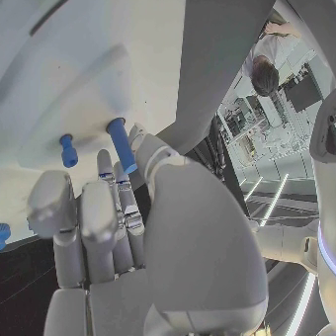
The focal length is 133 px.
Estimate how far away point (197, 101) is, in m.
0.21
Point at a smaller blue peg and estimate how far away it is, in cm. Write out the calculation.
Pixel: (68, 149)
Edge pixels: (65, 134), (71, 168)
Apparent size = √((71 − 65)² + (168 − 134)²) = 35 px
True size ≈ 2.4 cm
Depth = focal length × true size / apparent size = 133 × 2.4 / 35 = 9.1 cm
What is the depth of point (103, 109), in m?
0.10
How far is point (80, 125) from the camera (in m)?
0.10
